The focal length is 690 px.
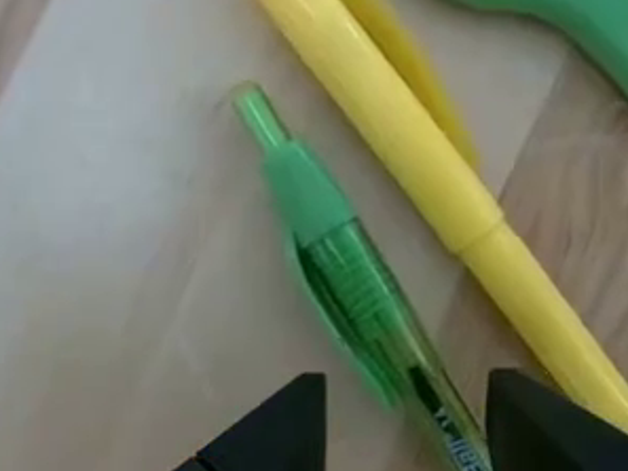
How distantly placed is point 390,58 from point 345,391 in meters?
0.059

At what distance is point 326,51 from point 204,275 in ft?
0.143

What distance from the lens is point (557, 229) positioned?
0.410ft

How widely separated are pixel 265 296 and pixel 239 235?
0.038 feet

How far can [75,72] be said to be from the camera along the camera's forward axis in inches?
4.84

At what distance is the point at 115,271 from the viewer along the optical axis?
0.396 ft

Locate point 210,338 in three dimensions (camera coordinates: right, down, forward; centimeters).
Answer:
(-1.8, 1.8, 12.0)

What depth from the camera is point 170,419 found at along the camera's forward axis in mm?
119

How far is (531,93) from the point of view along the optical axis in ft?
0.415

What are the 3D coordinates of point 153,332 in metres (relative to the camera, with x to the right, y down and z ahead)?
(-0.028, 0.017, 0.120)

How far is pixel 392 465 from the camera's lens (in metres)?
0.120

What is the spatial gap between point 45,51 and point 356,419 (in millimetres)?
84

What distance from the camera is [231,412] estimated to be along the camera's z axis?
0.120 metres

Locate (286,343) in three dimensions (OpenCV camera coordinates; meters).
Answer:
(-0.005, 0.019, 0.121)

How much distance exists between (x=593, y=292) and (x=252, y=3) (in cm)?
8.1

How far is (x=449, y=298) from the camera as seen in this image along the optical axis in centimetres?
12.3

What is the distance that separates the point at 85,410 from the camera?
0.118 m

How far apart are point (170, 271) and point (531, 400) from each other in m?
0.065
